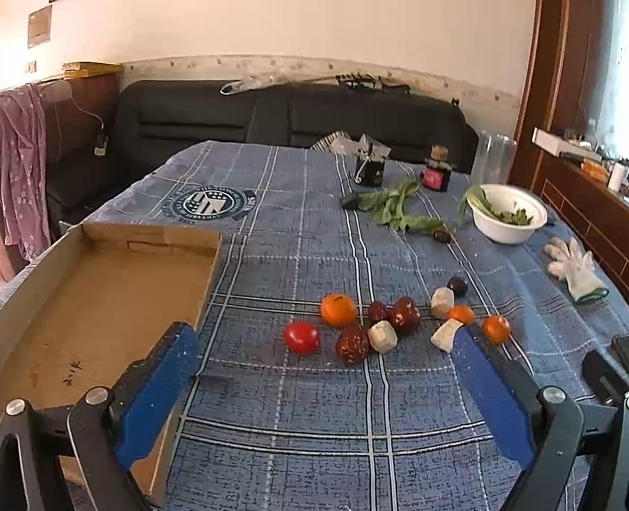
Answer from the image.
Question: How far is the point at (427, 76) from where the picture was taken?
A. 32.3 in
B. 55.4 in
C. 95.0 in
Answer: B

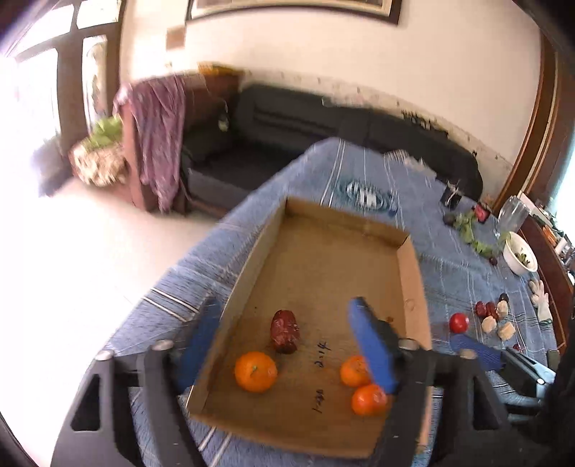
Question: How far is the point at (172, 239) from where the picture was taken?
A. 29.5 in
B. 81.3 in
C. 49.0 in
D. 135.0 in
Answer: C

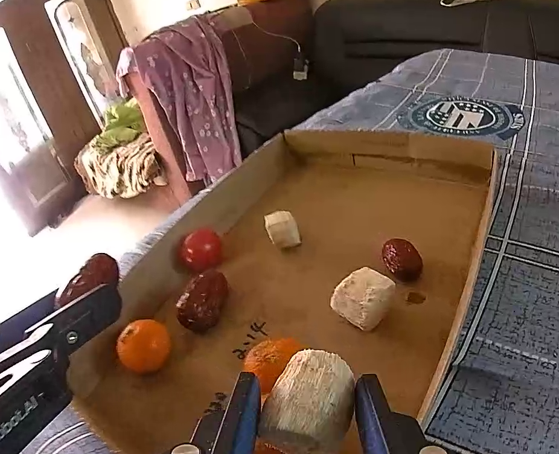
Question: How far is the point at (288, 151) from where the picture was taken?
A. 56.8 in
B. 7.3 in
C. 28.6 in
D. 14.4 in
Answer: D

